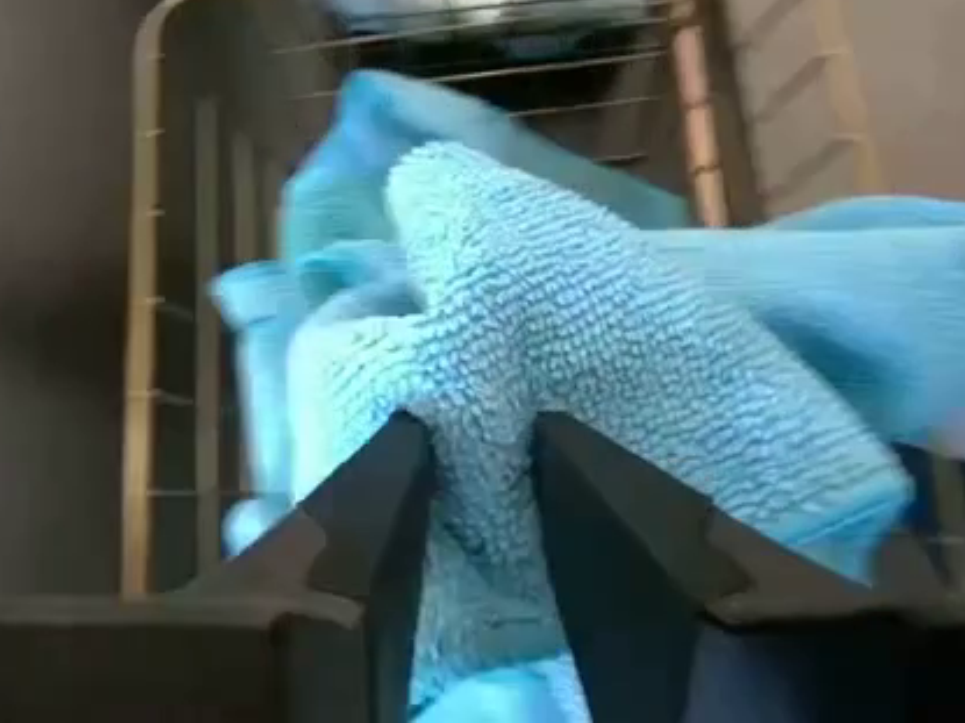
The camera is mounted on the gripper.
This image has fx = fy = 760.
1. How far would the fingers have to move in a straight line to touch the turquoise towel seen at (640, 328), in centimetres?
3 cm
